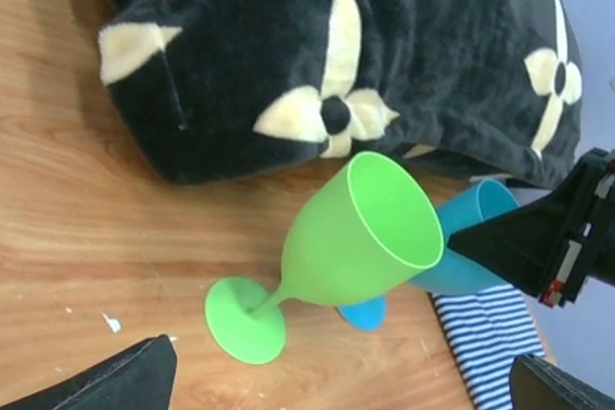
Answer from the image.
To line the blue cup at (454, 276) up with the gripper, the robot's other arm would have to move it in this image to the left.
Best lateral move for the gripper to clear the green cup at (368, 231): left.
